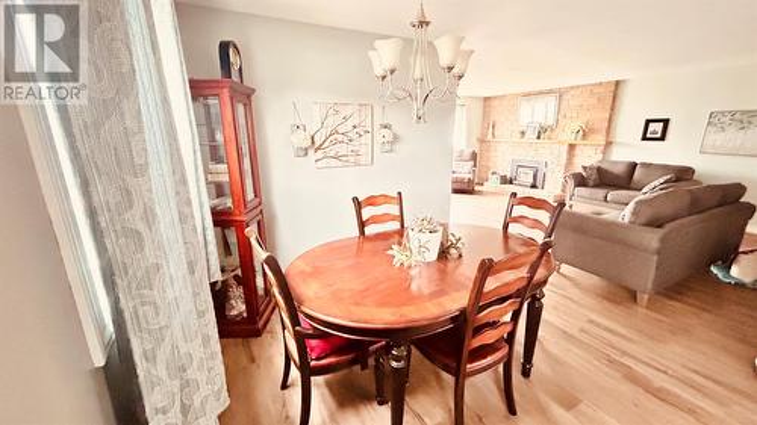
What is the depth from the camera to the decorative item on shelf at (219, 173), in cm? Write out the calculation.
Edge pixels: (206, 173), (228, 173)
Real size parallel to the image plane ≈ 14.6 cm
Size in the image = 228 - 206 = 22 px
Focal length ≈ 320 px
Depth = focal length × real size / size in the image = 320 × 14.6 / 22 = 212.4 cm
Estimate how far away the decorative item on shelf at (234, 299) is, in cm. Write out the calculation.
Edge pixels: (234, 274), (235, 320)
Real size parallel to the image plane ≈ 32.2 cm
Size in the image = √((235 - 234)² + (320 - 274)²) = 46 px
Depth = focal length × real size / size in the image = 320 × 32.2 / 46 = 224.0 cm
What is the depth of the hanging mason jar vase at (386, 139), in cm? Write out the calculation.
Edge pixels: (385, 122), (390, 152)
Real size parallel to the image plane ≈ 29.0 cm
Size in the image = √((390 - 385)² + (152 - 122)²) = 30 px
Depth = focal length × real size / size in the image = 320 × 29.0 / 30 = 309.3 cm
